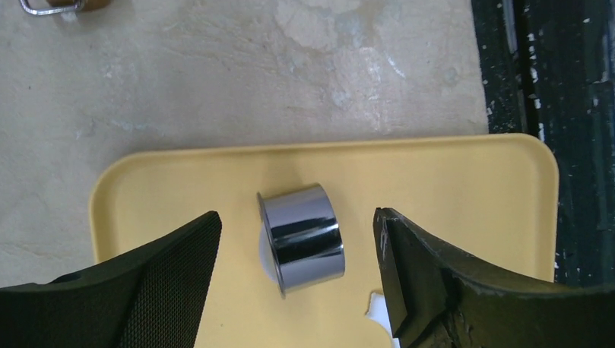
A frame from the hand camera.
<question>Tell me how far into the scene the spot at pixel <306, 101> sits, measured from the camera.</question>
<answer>20.9 cm</answer>
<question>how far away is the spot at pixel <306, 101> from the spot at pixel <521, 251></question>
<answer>19.4 cm</answer>
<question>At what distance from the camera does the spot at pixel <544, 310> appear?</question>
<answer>4.3 cm</answer>
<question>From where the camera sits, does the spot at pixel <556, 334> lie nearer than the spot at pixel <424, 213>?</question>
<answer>yes</answer>
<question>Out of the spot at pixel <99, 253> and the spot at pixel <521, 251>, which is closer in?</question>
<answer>the spot at pixel <99, 253></answer>
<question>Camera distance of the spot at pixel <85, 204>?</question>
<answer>19.7 cm</answer>
